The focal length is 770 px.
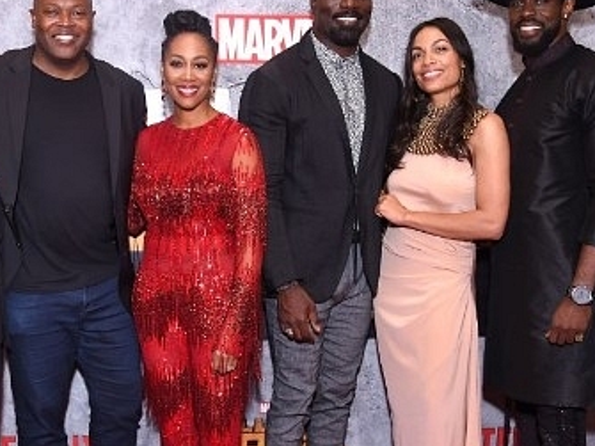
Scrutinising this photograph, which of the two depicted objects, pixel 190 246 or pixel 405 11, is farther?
pixel 405 11

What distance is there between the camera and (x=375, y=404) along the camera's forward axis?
3.55m

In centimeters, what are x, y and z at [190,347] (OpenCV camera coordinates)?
(-36, 42, 255)

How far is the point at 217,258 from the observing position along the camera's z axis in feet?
8.17

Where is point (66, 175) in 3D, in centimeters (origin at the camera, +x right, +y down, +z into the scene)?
(-80, -17, 262)

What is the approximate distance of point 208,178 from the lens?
2.44 m

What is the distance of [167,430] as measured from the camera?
262 centimetres

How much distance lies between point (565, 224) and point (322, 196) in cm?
81

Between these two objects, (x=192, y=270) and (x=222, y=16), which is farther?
(x=222, y=16)

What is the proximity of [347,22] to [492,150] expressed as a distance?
66 cm

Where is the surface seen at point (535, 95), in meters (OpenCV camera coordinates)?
(0.80, -0.43, 2.74)

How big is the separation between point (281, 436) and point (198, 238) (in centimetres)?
86

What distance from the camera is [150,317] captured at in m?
2.54

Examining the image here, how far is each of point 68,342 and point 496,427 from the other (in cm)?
204

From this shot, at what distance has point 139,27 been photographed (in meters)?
3.20

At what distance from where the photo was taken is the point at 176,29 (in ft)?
8.31

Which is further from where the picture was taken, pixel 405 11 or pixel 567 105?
pixel 405 11

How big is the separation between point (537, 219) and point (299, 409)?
41.8 inches

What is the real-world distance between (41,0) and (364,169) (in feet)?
4.17

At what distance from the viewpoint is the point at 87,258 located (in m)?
2.75

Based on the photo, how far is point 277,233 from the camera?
8.63 feet
